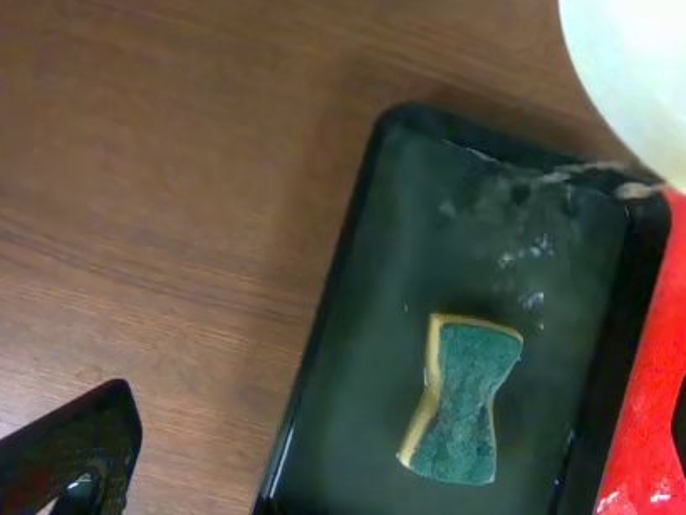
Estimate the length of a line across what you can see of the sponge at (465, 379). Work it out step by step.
Real size ~ 9.5 cm
Endpoints: (442, 482), (480, 319)
Size in the image = sqrt((480 - 442)**2 + (482 - 319)**2) = 167 px
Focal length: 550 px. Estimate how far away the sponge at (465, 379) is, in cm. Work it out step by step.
Distance from the camera = focal length * real size / size in the image = 550 * 9.5 / 167 = 31.3 cm
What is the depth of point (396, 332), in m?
0.340
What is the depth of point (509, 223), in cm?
35.2
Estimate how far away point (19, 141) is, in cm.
32.4
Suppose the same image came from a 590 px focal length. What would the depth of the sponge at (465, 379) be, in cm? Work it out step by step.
Distance from the camera = focal length * real size / size in the image = 590 * 9.5 / 167 = 33.6 cm
